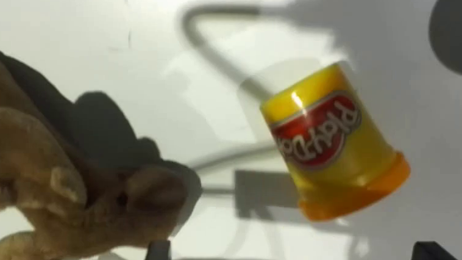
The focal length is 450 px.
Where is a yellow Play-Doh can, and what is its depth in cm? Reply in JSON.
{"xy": [348, 168], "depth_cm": 18.0}
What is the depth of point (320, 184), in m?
0.186
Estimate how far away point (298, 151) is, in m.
0.185
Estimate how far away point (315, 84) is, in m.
0.177
